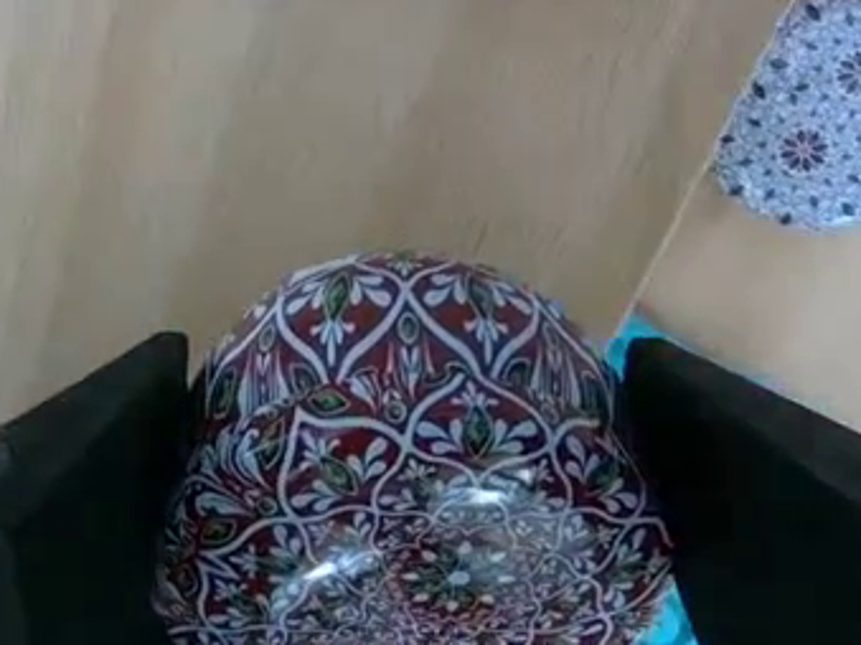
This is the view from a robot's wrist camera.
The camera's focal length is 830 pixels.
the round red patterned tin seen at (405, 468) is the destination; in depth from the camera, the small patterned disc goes closer
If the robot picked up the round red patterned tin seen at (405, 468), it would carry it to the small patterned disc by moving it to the right in the frame.
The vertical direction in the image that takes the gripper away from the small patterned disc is down.
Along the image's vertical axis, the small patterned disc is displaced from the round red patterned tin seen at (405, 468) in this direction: up.
